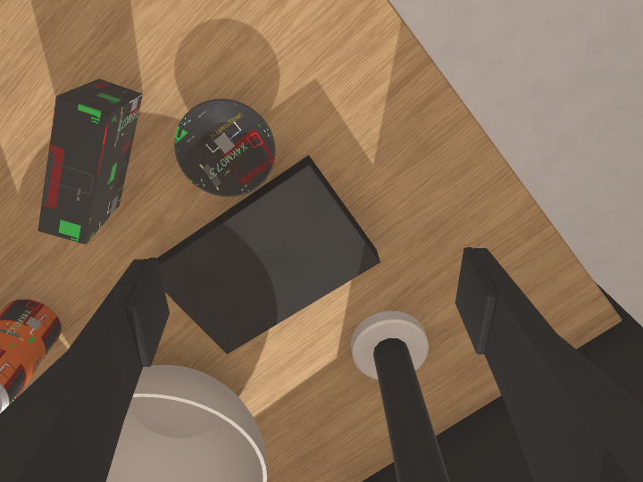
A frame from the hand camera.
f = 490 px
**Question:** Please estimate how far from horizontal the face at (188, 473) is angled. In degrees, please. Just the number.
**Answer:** 51

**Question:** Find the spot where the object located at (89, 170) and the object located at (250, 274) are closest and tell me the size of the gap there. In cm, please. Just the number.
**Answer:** 6.7

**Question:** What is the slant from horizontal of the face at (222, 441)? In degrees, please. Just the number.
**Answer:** 44

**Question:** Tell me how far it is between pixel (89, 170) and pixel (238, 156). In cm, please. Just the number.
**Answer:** 13.9

